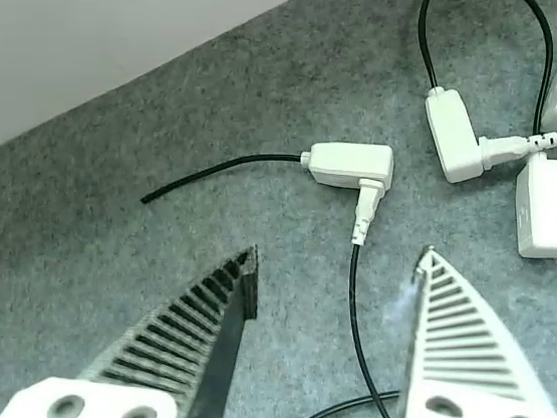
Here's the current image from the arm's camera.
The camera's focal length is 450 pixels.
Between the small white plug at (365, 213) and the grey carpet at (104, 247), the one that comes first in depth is the small white plug.
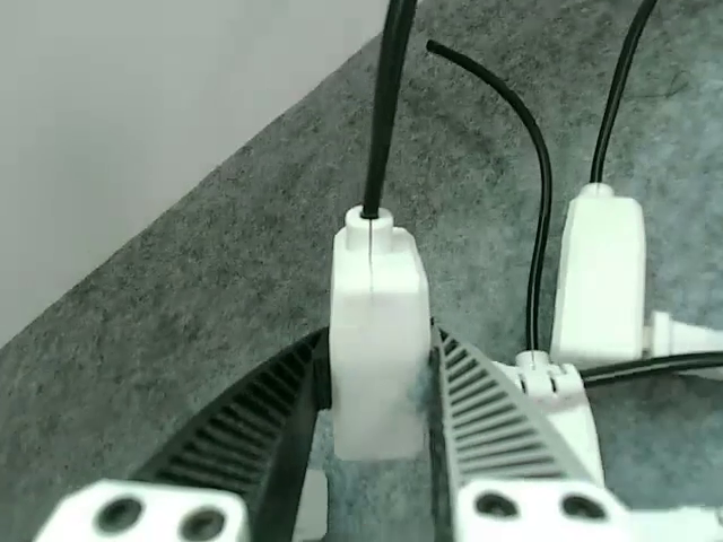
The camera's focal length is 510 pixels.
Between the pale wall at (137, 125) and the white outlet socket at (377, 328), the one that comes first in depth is the white outlet socket.
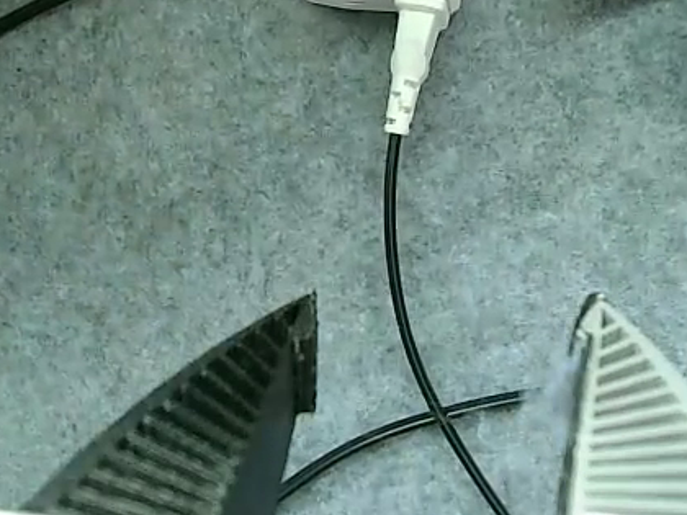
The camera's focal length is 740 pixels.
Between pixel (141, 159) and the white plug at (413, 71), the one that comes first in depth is the white plug at (413, 71).
